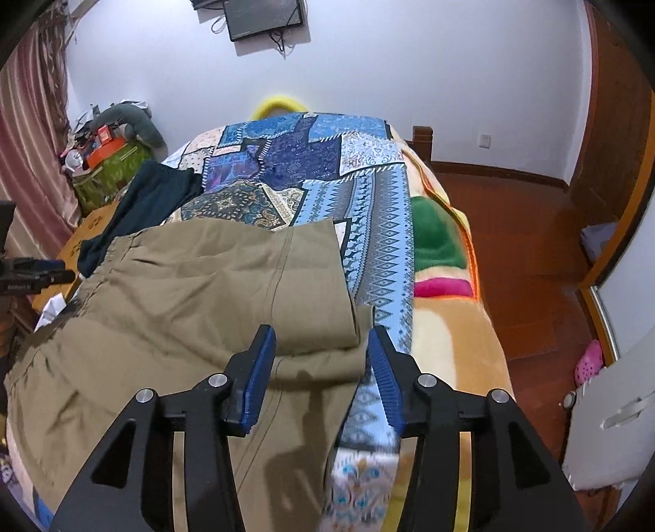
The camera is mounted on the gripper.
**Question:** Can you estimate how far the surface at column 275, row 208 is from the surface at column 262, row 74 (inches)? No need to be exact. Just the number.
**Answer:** 47

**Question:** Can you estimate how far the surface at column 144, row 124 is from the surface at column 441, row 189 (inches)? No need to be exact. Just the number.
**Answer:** 70

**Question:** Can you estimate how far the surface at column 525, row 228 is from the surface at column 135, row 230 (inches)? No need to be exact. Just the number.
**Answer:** 65

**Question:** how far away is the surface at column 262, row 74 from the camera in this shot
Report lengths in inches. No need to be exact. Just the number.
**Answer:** 42

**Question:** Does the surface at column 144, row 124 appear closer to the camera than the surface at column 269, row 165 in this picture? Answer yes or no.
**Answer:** no

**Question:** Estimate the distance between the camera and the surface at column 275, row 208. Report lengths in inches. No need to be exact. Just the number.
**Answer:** 16

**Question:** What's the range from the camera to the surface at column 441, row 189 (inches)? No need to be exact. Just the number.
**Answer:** 14

